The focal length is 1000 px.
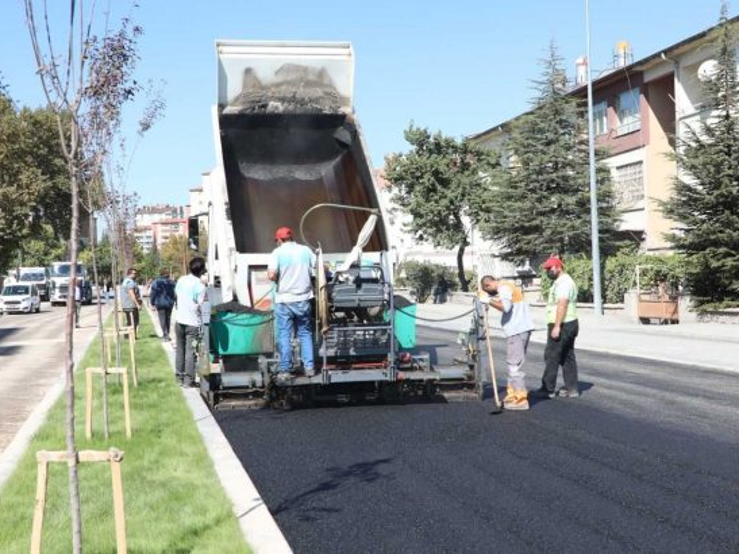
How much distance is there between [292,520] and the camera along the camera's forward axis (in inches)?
237

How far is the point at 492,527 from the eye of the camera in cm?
580

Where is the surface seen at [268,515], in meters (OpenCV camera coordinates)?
(-0.60, 1.41, 5.92)

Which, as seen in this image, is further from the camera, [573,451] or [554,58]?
[554,58]

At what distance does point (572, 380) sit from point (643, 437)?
307 cm

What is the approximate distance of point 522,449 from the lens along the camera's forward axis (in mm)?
8376

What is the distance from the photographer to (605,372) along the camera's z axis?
15.2m

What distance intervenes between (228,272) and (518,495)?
5.49m

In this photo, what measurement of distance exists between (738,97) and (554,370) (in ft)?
56.4

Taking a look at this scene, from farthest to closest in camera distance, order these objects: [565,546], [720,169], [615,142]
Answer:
[615,142], [720,169], [565,546]

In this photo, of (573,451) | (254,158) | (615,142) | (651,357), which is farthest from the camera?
(615,142)

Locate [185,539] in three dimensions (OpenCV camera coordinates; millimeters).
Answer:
(-985, 1408, 5347)

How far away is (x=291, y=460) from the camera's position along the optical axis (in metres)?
7.98

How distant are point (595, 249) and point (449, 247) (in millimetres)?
15669

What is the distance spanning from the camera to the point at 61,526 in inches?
224

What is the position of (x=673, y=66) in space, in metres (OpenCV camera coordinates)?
(10.75, -7.43, 35.52)

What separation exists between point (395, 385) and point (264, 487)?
4414mm

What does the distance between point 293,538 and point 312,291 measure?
5.06 m

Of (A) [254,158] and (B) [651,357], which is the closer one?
(A) [254,158]

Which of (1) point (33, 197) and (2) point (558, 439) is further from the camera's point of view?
(1) point (33, 197)

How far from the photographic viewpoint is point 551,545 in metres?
5.43

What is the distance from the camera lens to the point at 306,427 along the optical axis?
9704 mm

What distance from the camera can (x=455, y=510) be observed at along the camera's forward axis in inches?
245
